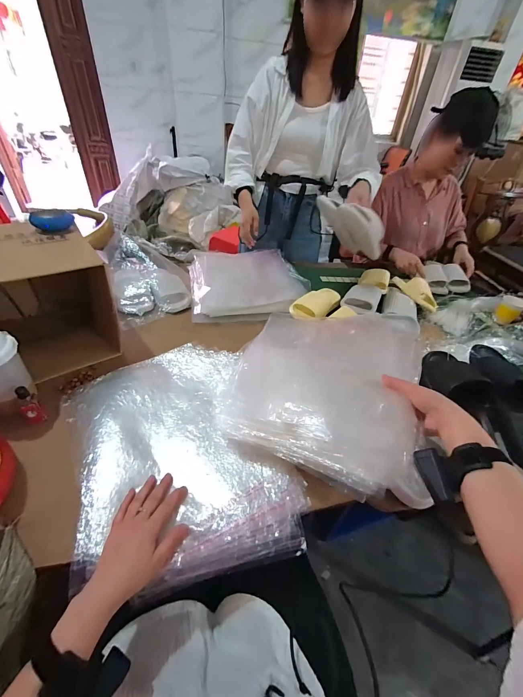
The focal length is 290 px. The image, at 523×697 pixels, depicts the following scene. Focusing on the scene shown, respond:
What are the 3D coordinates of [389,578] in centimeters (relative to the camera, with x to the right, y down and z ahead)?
(45.3, 81.7, 103.5)

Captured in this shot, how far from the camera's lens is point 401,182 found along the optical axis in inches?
49.96

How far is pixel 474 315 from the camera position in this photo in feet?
3.340

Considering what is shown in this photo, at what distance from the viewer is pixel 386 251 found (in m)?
1.332

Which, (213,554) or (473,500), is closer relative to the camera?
(473,500)

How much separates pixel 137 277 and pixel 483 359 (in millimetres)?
969

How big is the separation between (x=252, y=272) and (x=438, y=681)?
4.485 feet

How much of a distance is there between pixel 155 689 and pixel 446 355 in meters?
0.790

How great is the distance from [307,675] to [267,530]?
0.594 ft

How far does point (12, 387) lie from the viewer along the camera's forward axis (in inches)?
20.97

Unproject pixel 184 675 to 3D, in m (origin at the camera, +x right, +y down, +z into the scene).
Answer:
(-0.103, 0.434, 0.386)

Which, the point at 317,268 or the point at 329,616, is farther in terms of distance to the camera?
the point at 317,268

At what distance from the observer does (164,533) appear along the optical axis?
435 millimetres

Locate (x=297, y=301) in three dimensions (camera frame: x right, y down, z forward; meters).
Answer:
(0.117, -0.152, 0.941)

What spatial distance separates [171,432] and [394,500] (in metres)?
0.427

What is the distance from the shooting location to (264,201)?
1185 mm

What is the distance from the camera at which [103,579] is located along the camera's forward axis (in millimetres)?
366

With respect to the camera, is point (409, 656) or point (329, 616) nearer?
point (329, 616)

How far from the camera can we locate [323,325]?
2.467ft

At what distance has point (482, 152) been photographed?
1.088 m

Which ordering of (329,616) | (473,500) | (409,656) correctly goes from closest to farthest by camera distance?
(473,500) → (329,616) → (409,656)

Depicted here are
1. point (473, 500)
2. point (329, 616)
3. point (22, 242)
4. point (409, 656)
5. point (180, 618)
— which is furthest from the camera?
point (409, 656)

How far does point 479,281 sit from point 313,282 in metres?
0.901
